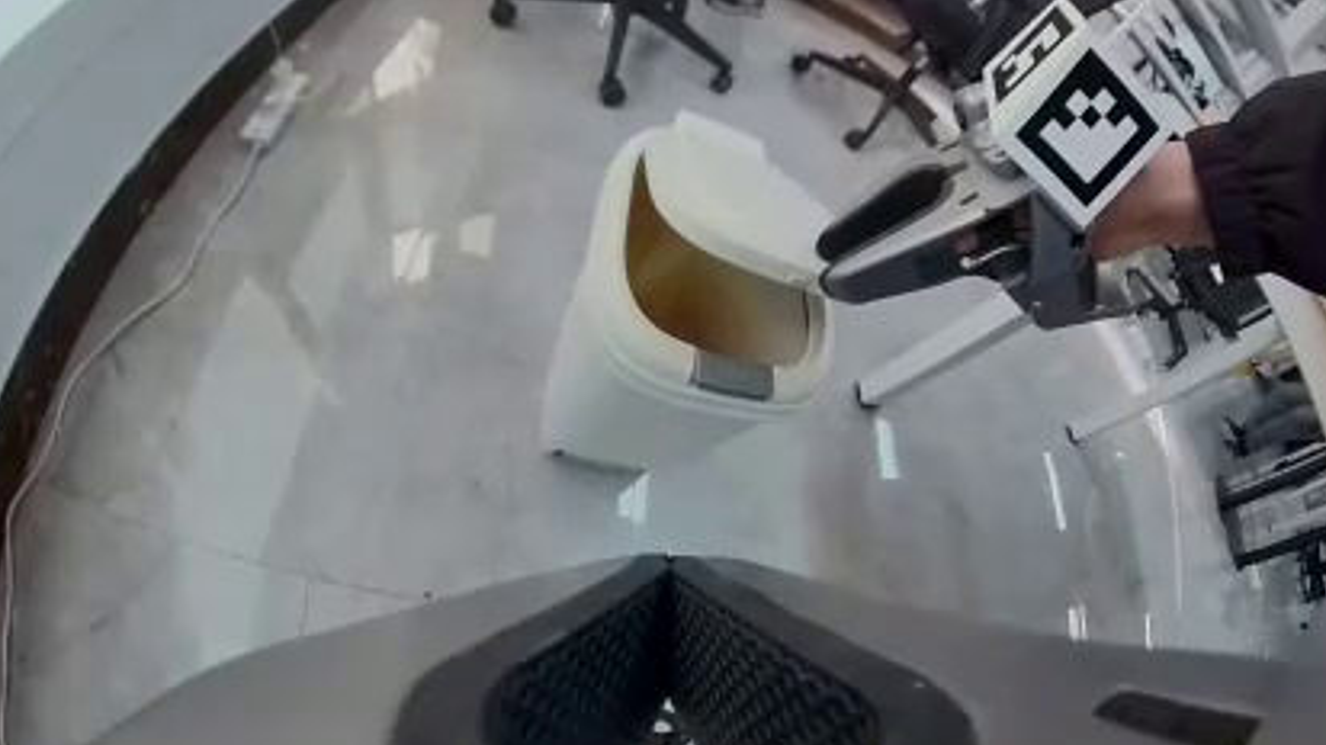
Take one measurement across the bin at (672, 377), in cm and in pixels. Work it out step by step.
True size ≈ 21.8 cm
Edges: (581, 270), (831, 342)
Apparent size = √((831 − 581)² + (342 − 270)²) = 260 px
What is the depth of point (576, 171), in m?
0.919
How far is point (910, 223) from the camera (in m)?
0.247
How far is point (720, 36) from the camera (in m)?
1.447
